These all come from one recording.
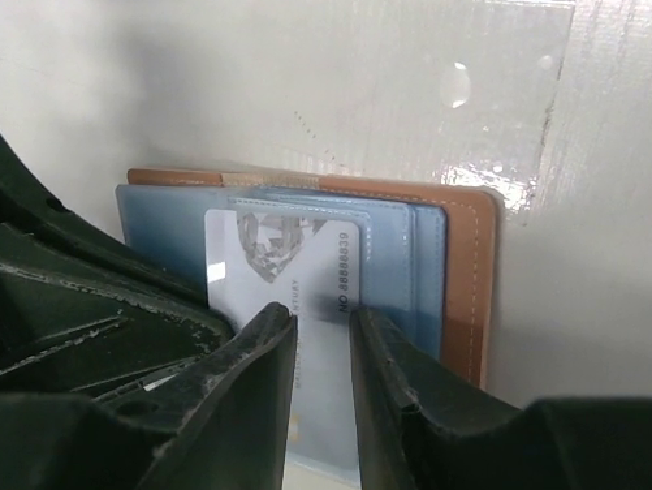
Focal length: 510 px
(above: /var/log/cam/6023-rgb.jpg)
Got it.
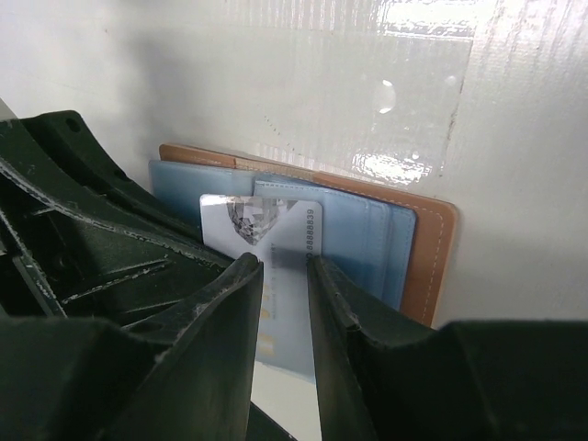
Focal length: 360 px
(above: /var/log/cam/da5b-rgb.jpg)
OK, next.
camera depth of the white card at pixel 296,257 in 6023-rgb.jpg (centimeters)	16.4
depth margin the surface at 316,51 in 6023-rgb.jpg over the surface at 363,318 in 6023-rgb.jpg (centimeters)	2.1
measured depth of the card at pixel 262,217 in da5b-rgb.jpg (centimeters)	15.6
